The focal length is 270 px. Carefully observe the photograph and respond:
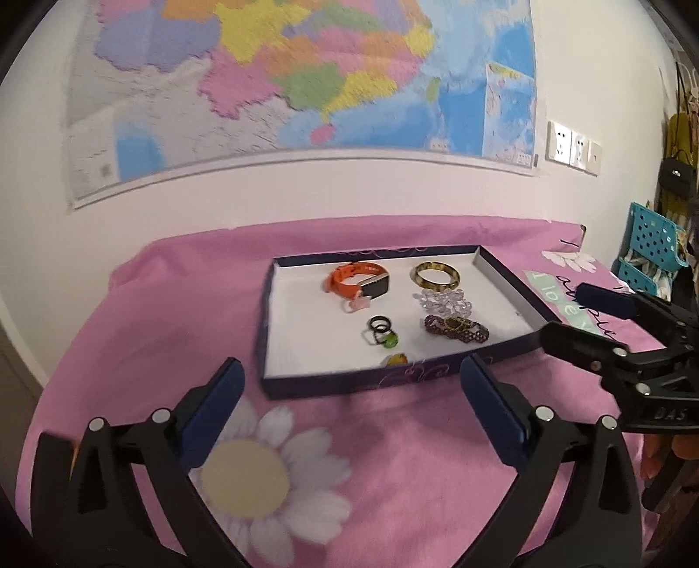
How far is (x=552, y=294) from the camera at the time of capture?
31.2cm

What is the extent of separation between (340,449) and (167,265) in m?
0.389

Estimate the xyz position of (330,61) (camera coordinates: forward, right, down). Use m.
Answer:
(0.287, -0.029, -0.313)

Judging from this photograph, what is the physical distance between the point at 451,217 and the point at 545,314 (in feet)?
0.826

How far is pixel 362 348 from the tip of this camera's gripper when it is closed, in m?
0.118

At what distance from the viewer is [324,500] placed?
12.8 cm

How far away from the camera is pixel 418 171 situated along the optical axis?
15.81 inches

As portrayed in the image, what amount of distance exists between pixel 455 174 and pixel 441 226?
0.095 m

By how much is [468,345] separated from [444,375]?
51mm

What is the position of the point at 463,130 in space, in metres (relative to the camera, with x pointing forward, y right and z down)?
(0.371, 0.187, -0.254)

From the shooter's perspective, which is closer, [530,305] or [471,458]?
[471,458]

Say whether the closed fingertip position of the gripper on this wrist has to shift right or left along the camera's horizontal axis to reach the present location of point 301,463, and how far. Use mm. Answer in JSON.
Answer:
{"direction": "left", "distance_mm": 34}

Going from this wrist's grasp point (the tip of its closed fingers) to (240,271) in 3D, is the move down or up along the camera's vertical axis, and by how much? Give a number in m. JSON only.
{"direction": "up", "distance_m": 0.049}

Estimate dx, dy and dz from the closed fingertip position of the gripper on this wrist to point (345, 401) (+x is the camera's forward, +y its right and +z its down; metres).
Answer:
(0.067, -0.004, 0.059)

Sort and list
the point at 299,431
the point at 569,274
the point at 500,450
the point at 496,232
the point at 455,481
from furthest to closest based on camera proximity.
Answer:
the point at 496,232
the point at 569,274
the point at 299,431
the point at 455,481
the point at 500,450

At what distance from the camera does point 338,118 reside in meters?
0.339

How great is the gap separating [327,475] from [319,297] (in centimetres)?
19.9

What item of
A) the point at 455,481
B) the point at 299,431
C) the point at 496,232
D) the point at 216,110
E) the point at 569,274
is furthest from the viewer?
the point at 496,232

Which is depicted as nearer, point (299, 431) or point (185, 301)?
point (299, 431)

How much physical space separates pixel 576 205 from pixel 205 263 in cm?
82.4

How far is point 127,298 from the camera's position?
11.75 inches

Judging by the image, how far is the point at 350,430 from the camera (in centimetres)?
17.5

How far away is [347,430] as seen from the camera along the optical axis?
0.175 metres

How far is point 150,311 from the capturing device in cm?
27.7

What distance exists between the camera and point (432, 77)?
315 millimetres

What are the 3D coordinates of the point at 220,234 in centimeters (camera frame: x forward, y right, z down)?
(38.0, -20.4, -7.5)

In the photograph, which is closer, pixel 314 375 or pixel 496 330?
pixel 314 375
